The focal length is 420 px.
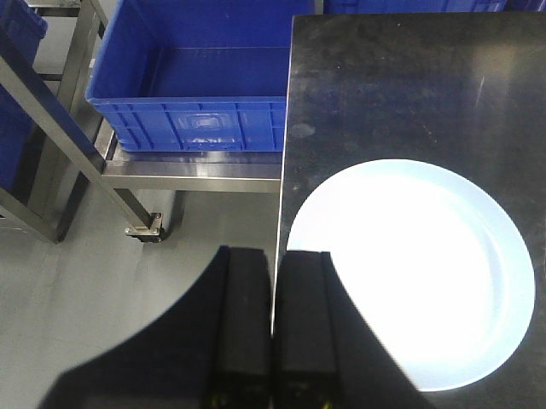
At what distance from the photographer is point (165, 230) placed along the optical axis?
1.282 meters

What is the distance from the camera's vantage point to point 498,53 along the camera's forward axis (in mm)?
443

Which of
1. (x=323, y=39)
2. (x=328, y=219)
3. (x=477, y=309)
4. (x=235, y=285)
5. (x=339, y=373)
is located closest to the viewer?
(x=339, y=373)

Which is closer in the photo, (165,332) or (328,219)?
(165,332)

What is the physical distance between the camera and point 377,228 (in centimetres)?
35.9

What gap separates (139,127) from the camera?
0.849 m

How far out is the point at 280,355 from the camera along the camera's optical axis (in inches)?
3.06

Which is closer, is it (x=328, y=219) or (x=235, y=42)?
(x=328, y=219)

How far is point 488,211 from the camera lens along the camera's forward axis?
346 millimetres

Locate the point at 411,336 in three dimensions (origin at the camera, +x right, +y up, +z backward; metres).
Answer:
(0.110, -0.111, -0.312)

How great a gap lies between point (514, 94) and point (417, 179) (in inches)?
5.74

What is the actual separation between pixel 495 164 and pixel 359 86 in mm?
149

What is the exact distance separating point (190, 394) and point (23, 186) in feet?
4.654

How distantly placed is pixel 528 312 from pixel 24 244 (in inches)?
53.34

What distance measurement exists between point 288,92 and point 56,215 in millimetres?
1139

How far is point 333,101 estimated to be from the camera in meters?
0.434

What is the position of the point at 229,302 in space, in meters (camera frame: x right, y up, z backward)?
(-0.007, -0.025, -0.091)

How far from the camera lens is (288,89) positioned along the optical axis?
1.472 feet

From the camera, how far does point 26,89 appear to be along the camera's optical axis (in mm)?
689

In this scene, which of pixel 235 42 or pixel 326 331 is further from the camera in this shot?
pixel 235 42

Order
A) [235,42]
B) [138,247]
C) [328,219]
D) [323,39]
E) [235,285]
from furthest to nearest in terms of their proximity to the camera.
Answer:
1. [138,247]
2. [235,42]
3. [323,39]
4. [328,219]
5. [235,285]

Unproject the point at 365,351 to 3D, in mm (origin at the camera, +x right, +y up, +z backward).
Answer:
(19, -30, -77)
